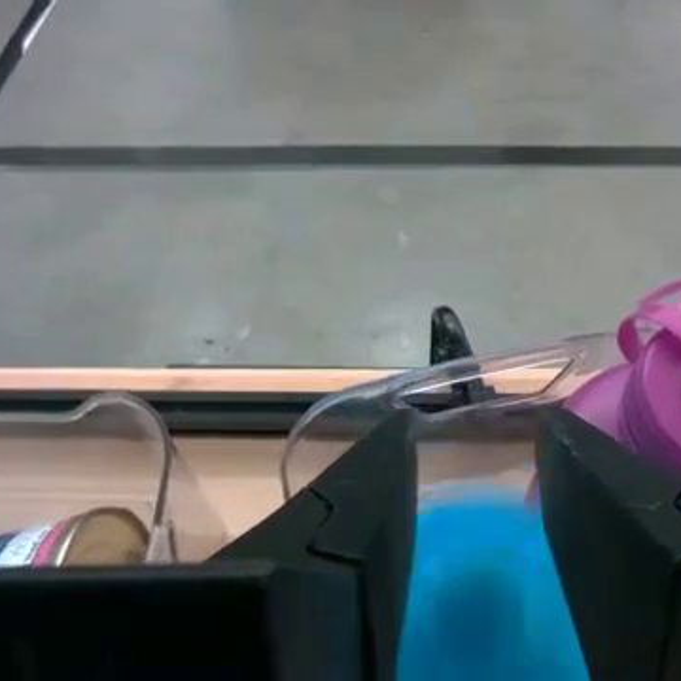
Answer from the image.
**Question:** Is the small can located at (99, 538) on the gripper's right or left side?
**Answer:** left

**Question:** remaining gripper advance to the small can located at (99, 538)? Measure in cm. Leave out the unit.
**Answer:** 10.5

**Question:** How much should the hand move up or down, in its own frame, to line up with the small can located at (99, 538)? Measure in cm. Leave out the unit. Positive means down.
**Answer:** +10.7

